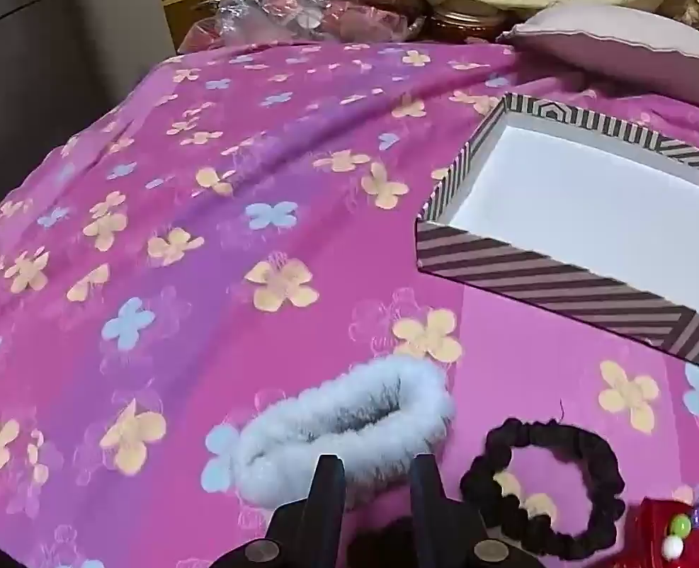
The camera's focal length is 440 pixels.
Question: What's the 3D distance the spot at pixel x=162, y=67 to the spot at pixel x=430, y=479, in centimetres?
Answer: 78.2 cm

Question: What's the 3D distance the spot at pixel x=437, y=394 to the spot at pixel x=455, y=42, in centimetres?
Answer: 84.2 cm

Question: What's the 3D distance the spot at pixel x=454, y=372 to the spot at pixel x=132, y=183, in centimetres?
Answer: 36.7 cm

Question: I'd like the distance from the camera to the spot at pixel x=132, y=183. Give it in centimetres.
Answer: 39.9 cm

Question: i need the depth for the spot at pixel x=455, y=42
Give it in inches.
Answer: 30.3 in

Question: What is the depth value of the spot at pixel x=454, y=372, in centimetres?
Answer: 20.2 cm

